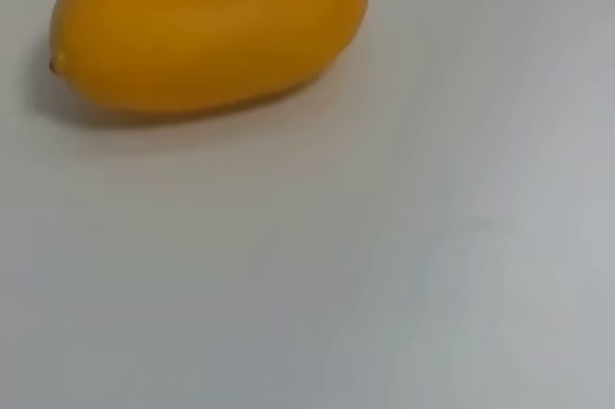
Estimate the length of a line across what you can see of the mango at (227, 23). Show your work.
Physical size ≈ 11.1 cm
Edge pixels: (50, 23), (360, 23)
Size in pixels = 360 - 50 = 310 px
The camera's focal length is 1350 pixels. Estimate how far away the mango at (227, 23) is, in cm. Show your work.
Distance from the camera = focal length · physical size / size in pixels = 1350 · 11.1 / 310 = 48.3 cm
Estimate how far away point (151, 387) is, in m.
0.420
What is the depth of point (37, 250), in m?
0.455
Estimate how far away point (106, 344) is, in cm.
43.0
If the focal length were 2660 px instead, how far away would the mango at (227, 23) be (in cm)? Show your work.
Distance from the camera = focal length · physical size / size in pixels = 2660 · 11.1 / 310 = 95.2 cm
